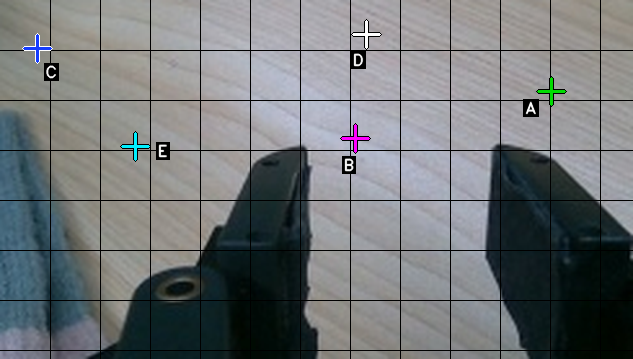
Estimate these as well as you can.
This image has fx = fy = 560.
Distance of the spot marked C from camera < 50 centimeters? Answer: yep
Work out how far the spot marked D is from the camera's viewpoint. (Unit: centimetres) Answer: 22.6 centimeters
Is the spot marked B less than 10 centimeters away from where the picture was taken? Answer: nope
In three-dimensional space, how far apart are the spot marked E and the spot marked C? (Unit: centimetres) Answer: 7.5 centimeters
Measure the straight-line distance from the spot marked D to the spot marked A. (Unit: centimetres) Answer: 7.6 centimeters
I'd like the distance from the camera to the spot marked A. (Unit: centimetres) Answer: 20.2 centimeters
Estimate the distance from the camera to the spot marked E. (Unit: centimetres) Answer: 21.9 centimeters
